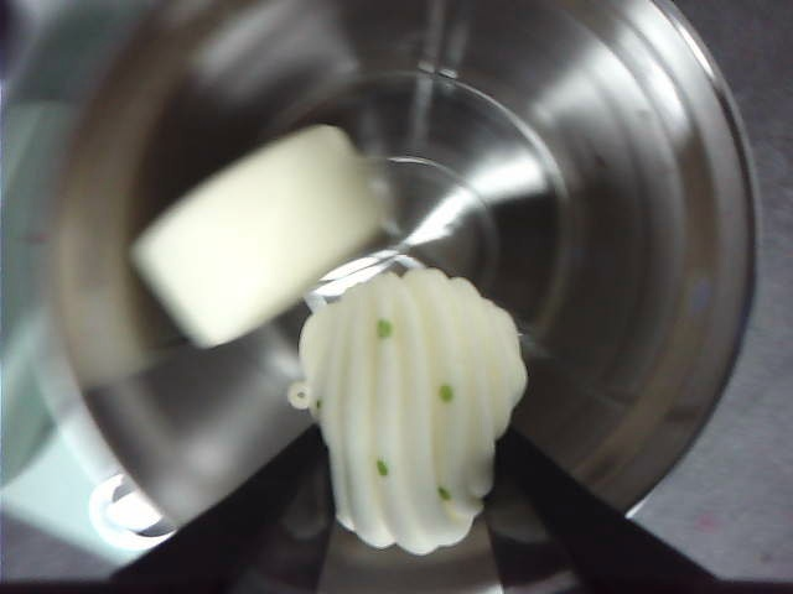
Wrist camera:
1. Would a gripper moving from the pleated bun at (415, 422) to the smooth loaf-like bun at (254, 236) need to go leftward in the frame?
yes
2. If a laser pointer held at the smooth loaf-like bun at (254, 236) put its dot on the pleated bun at (415, 422), in which direction across the image was it shining, right or left?
right
3. Trimming the picture strip by strip from its bottom, does the smooth loaf-like bun at (254, 236) survive longer than the pleated bun at (415, 422)?
yes
